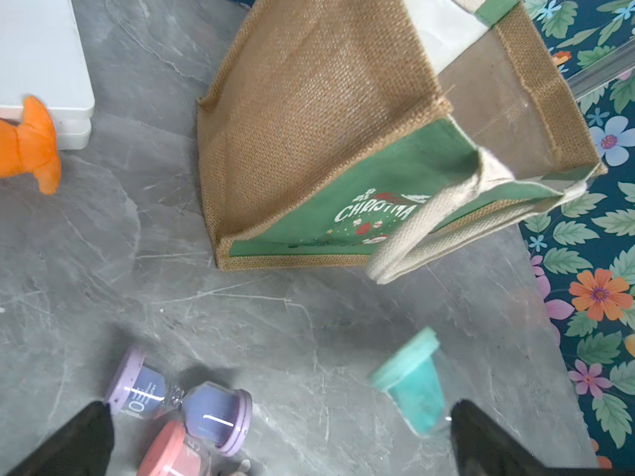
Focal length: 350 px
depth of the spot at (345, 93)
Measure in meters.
Roughly 0.189 m.

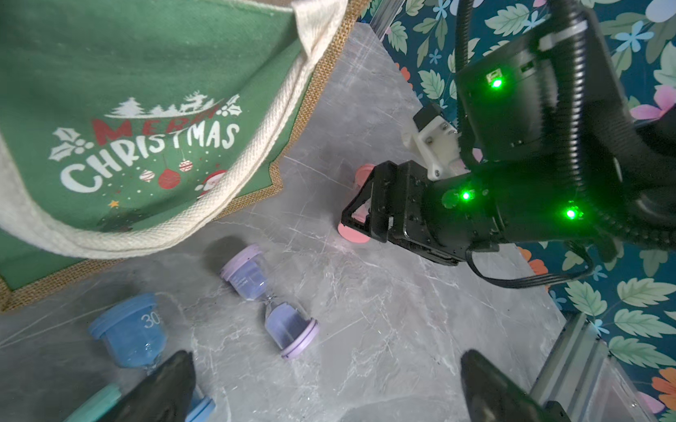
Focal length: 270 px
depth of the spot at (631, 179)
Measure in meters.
Roughly 0.124 m.

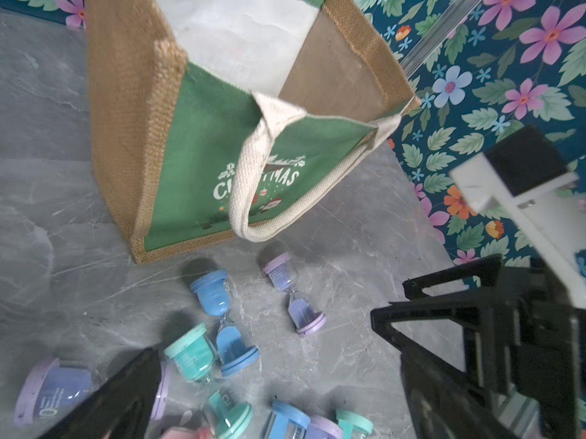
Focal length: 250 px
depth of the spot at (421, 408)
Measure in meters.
Roughly 0.085 m.

